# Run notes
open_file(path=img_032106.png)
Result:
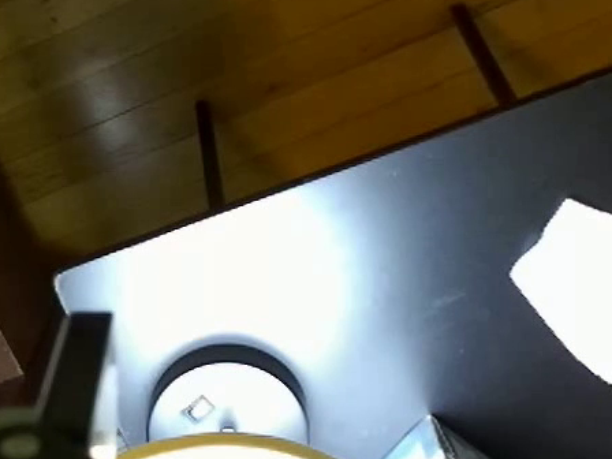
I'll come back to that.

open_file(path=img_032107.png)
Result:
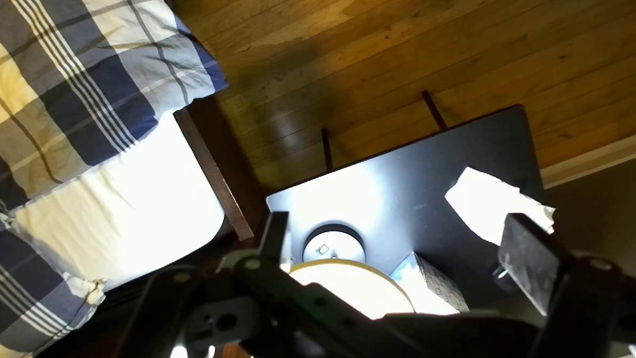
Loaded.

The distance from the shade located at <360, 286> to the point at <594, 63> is 1203 mm.
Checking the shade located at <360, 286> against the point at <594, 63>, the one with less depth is the shade located at <360, 286>.
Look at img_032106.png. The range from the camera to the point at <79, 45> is 1327 mm.
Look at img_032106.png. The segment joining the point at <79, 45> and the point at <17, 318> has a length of 476 mm.
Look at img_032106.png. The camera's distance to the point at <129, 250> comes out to 709 mm.
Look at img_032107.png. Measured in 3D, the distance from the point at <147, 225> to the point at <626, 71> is 1459 mm.
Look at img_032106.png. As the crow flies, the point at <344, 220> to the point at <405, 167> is 56 mm.
